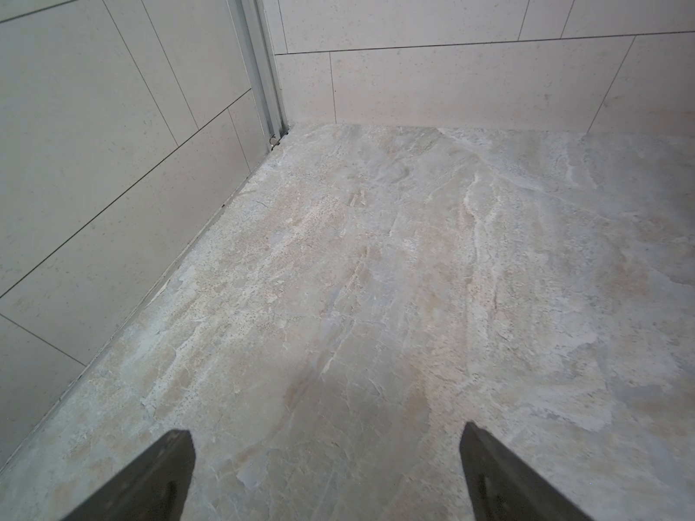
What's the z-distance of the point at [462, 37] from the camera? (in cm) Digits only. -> 33.9
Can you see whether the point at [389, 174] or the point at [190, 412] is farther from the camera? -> point at [389, 174]
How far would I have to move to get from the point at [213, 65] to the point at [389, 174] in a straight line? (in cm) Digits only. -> 22.4
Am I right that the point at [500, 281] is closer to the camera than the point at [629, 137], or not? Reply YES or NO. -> YES
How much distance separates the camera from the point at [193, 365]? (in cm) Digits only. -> 19.1
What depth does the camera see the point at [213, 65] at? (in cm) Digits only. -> 32.0
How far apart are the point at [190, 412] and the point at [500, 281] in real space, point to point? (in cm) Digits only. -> 22.2
